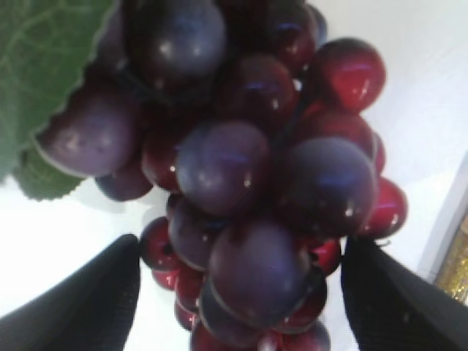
Query: From the hand camera, give the grapes at 241,190's vertical offset from the gripper centerline.
Result: up 4.4 cm
Query: Please report the distance between the lens and the grapes at 241,190.
Result: 6.8 cm
